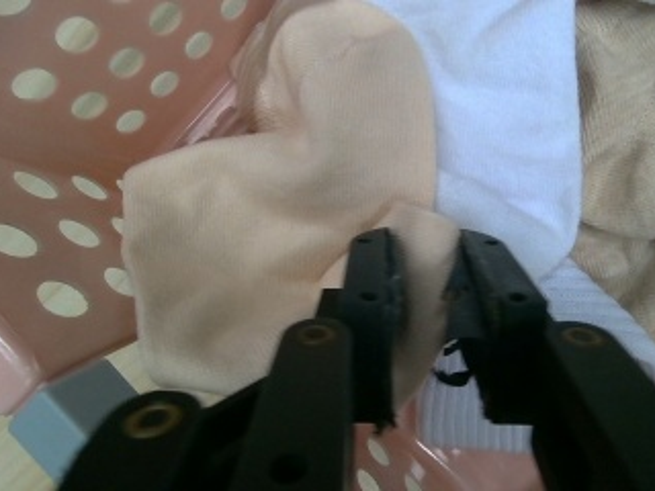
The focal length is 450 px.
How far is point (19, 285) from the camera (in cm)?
7.9
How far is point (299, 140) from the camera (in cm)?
11.0
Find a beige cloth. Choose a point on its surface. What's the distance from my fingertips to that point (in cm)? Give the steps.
Where the fingertips would meet: pixel (424, 275), depth ~ 11.4 cm
Beige cloth: pixel (250, 207), depth ~ 11.1 cm
Ahead = object depth - fingertip depth = 11.1 - 11.4 = -0.3 cm
Right of the fingertips ~ -4.4 cm
Down from the fingertips ~ -1.7 cm
Total distance = sqrt(ahead**2 + right**2 + down**2) = sqrt((-0.3)**2 + (-4.4)**2 + (-1.7)**2) = 4.7 cm
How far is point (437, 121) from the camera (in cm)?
12.1
